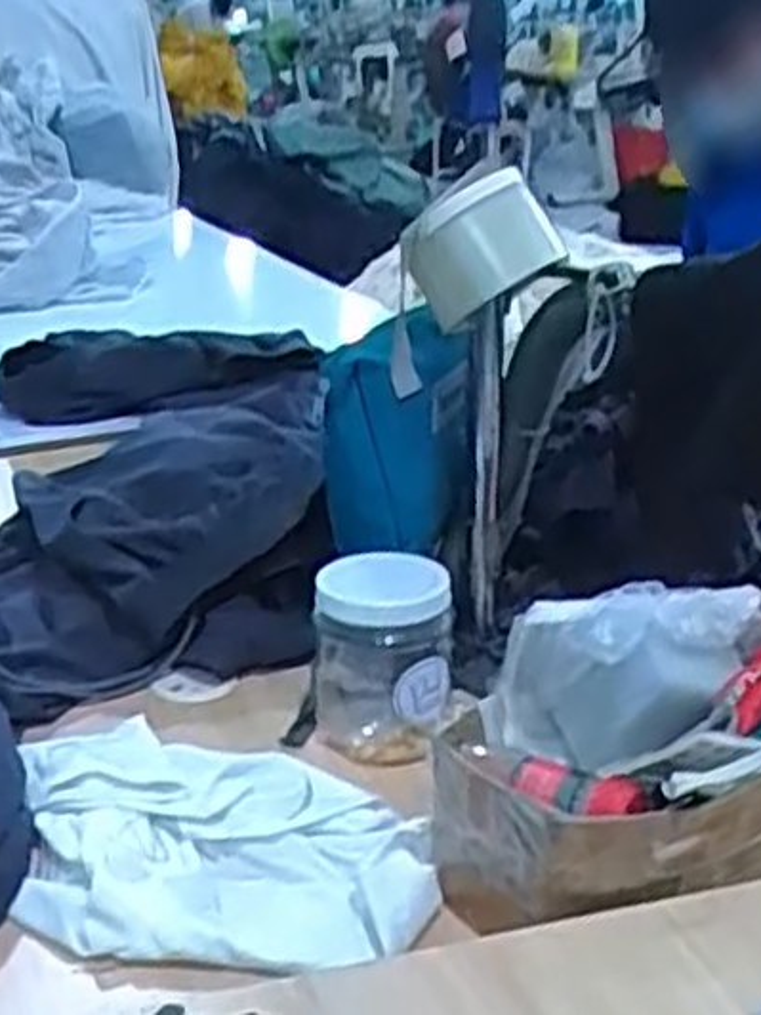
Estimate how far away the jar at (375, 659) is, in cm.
93.7
